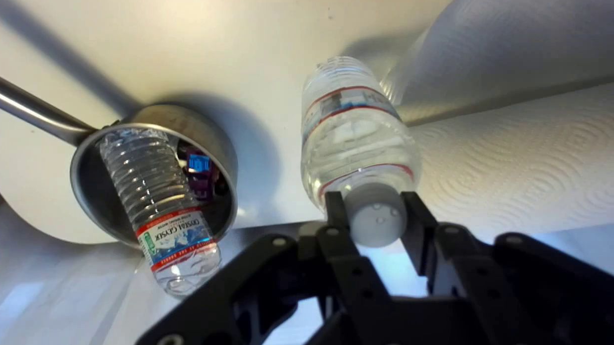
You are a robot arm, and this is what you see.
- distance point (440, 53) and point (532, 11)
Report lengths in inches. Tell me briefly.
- 3.2 inches
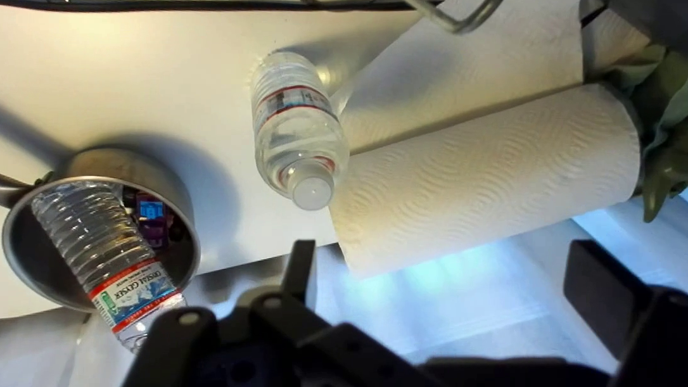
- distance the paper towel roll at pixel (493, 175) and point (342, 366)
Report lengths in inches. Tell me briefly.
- 14.3 inches
